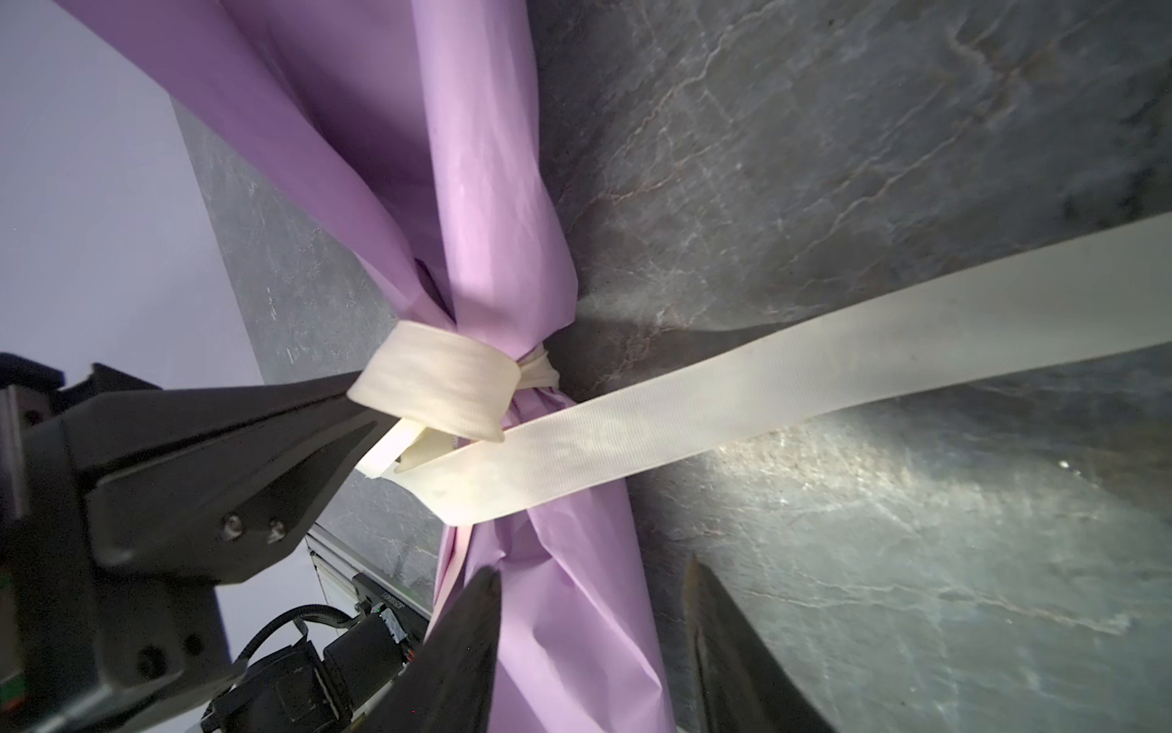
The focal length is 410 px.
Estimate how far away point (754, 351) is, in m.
0.129
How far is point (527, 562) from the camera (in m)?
0.150
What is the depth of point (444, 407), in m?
0.118
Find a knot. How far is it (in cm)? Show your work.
Pixel: (437, 377)
Endpoints: (431, 327), (462, 438)
Size in the image = √((462 − 431)² + (438 − 327)²) = 115 px
Actual size ≈ 3.2 cm
Distance from the camera = focal length × actual size / size in the image = 410 × 3.2 / 115 = 11.4 cm
